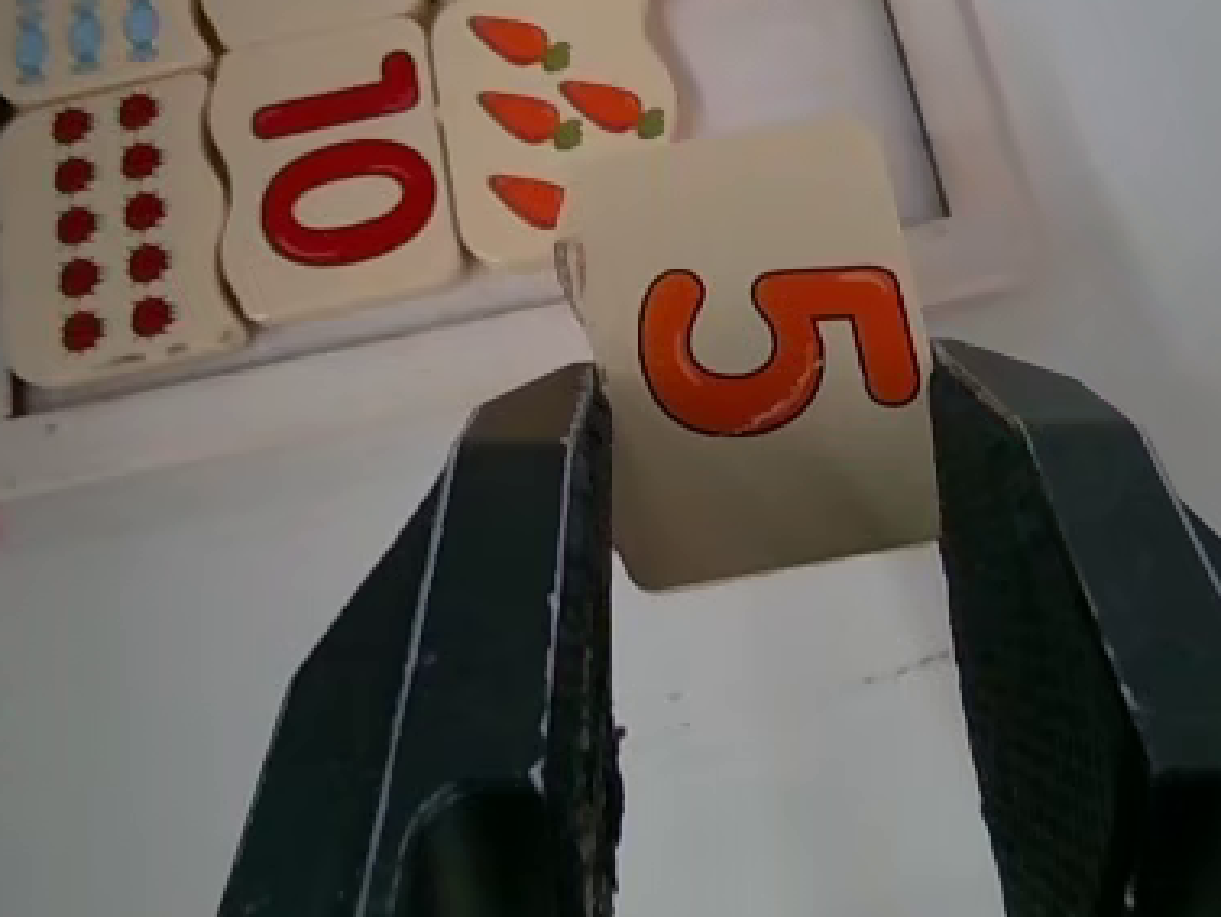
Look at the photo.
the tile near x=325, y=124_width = 1.0 inches
